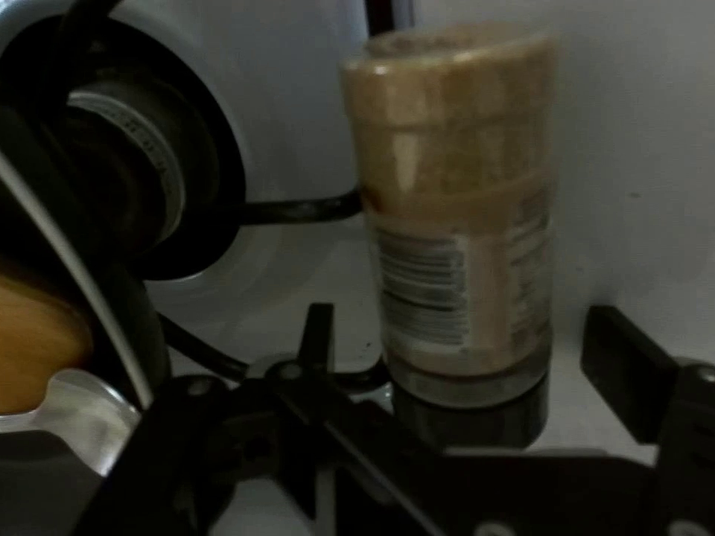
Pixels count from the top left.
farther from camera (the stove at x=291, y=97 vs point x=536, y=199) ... The stove at x=291, y=97.
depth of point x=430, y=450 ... 88 millimeters.
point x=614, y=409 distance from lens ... 144 millimeters.
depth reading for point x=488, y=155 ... 108 millimeters.
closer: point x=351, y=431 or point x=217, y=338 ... Point x=351, y=431.
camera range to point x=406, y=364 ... 141 millimeters.
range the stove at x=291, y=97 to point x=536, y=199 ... 82 millimeters.
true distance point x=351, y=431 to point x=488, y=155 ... 59 millimeters.
